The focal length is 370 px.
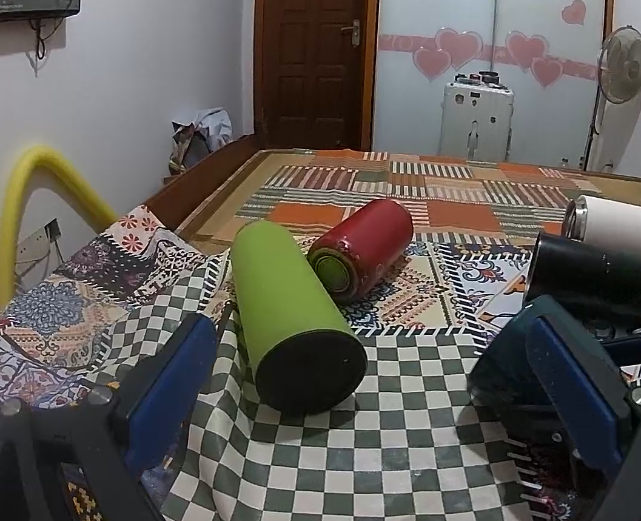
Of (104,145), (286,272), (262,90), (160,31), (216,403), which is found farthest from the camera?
(262,90)

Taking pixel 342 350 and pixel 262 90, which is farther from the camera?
pixel 262 90

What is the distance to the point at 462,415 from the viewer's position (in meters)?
0.199

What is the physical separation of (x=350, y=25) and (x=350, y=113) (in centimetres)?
65.6

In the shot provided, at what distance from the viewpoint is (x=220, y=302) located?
0.295 meters

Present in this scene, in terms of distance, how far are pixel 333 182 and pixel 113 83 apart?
1005mm

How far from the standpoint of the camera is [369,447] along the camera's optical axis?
0.188 metres

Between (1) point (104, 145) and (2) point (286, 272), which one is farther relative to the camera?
(1) point (104, 145)

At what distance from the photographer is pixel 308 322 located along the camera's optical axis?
190mm

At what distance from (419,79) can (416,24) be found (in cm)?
32.9

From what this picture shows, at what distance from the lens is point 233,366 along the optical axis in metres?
0.224

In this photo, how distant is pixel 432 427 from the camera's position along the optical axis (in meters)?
0.195

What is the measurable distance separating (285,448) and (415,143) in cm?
212.4

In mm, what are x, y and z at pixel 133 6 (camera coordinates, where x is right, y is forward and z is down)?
(-851, 1171, -1019)

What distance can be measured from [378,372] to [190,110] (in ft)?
6.728

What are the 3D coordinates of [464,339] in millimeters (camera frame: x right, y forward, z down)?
(105, 260, 61)

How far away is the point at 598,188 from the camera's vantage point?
1.062 meters

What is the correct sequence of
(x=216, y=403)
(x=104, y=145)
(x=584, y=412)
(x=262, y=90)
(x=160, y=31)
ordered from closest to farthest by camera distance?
(x=584, y=412)
(x=216, y=403)
(x=104, y=145)
(x=160, y=31)
(x=262, y=90)

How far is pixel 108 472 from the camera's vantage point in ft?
0.170

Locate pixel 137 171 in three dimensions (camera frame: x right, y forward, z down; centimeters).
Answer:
(-83.7, 151.2, -36.7)

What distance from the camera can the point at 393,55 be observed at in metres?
1.844

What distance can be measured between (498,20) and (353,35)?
1.053m

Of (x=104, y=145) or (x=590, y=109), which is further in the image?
(x=590, y=109)
